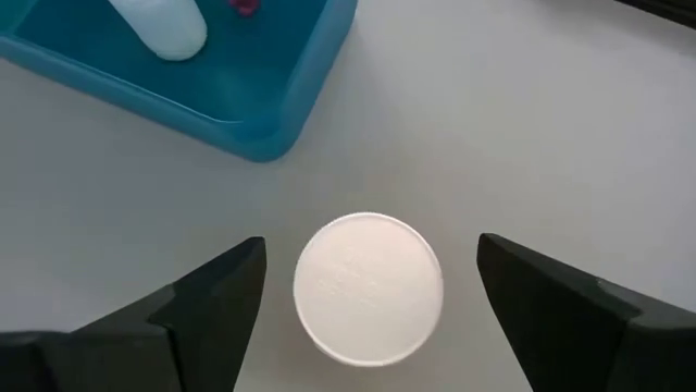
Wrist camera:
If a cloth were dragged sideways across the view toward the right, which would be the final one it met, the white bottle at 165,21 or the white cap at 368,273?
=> the white cap
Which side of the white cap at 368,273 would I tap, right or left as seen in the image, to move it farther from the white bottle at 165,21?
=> left
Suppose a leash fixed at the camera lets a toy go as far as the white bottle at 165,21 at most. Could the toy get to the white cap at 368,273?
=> yes
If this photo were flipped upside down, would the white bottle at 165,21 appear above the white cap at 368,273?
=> no
